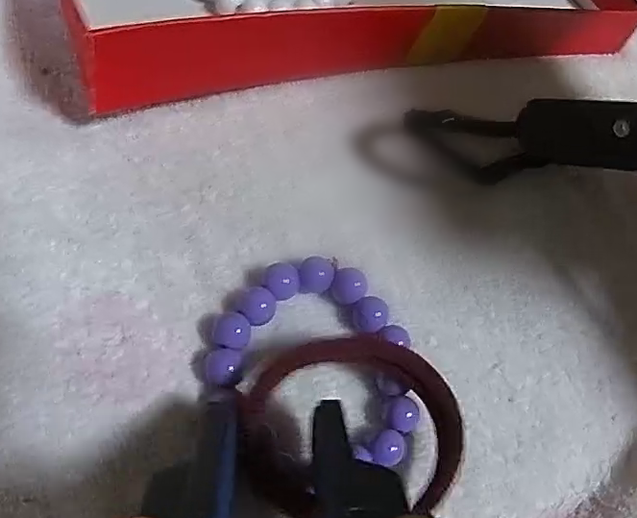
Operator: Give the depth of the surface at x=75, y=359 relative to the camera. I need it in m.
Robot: 0.128 m
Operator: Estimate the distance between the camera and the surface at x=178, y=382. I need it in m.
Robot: 0.132 m
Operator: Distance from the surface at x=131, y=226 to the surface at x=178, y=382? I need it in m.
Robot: 0.045 m
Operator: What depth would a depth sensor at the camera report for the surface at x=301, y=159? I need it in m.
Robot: 0.176 m
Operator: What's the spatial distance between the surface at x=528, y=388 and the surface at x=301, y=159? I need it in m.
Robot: 0.095 m
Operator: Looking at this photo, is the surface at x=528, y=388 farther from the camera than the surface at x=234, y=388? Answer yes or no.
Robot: yes
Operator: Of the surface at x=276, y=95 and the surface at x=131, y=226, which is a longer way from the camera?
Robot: the surface at x=276, y=95
